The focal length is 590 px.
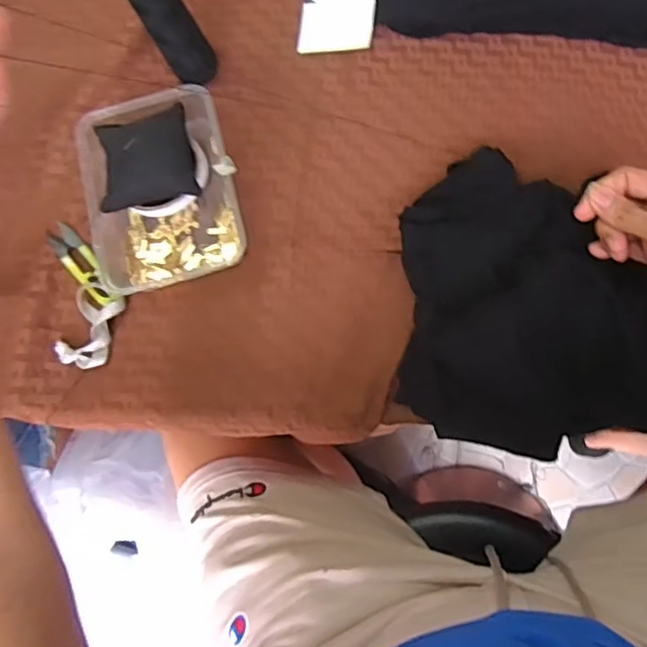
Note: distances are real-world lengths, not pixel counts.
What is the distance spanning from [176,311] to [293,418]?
136mm

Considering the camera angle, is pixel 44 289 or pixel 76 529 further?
pixel 76 529

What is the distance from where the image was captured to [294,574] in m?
0.54

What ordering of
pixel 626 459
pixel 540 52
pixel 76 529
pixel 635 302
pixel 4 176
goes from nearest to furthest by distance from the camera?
pixel 635 302 → pixel 540 52 → pixel 4 176 → pixel 76 529 → pixel 626 459

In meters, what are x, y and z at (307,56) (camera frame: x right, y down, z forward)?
(-0.013, -0.260, 0.562)

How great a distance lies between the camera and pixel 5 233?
563 millimetres

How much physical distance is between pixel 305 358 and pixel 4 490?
24.2cm

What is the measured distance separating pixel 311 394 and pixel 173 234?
0.19 metres

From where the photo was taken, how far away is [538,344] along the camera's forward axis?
1.432 feet

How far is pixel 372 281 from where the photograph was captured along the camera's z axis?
0.50 meters

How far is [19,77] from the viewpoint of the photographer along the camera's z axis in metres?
0.58

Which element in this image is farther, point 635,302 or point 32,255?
point 32,255

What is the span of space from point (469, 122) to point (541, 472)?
28.52 inches

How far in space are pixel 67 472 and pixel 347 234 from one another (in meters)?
0.53

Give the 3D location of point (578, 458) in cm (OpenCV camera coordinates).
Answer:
(46.0, 24.2, 101.5)

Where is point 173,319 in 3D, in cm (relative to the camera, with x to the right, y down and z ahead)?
(-12.2, -0.6, 52.3)

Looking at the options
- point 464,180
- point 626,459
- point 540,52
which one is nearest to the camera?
point 464,180

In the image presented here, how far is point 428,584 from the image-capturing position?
50.3 cm

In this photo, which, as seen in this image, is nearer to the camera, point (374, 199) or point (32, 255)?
point (374, 199)

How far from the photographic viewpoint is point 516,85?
1.687 ft

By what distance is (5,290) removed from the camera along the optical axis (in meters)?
0.56

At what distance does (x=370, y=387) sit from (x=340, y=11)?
0.36m

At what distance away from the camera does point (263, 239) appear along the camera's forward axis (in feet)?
1.73
